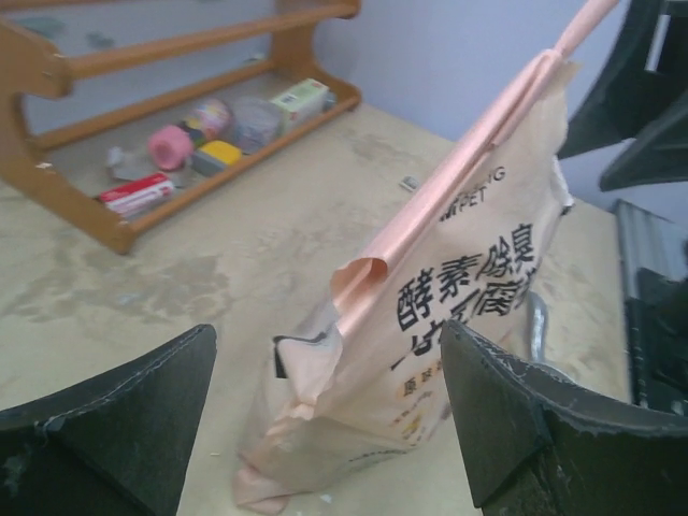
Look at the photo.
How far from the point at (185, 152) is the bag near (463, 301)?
About 0.398 meters
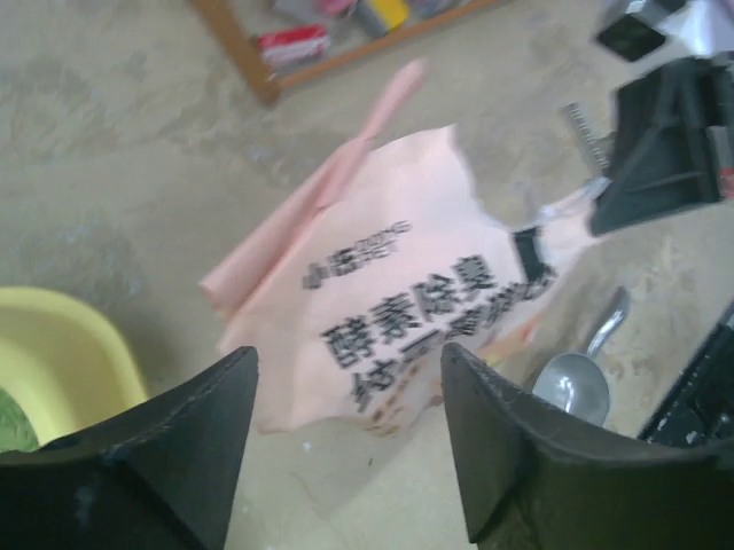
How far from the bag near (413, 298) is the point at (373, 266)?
About 0.027 meters
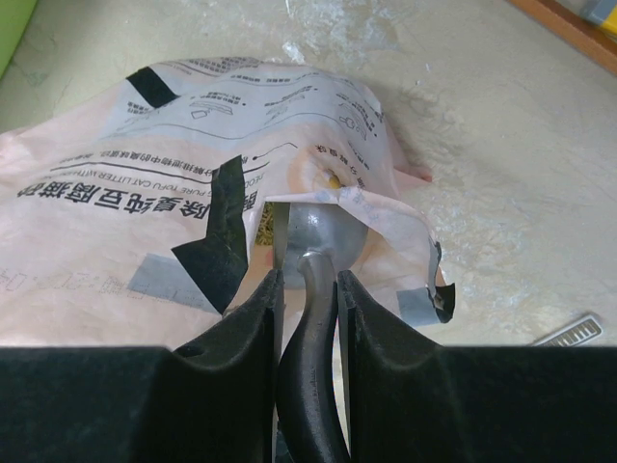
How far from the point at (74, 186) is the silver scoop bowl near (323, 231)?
About 0.110 meters
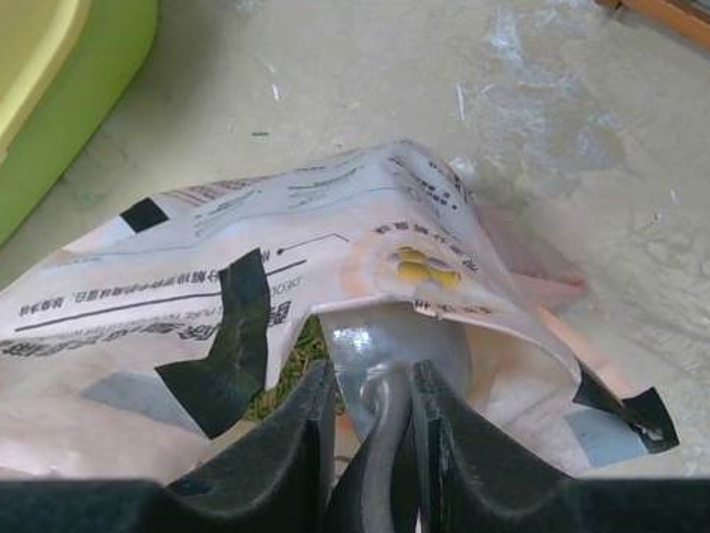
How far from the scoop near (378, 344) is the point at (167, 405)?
About 0.059 meters
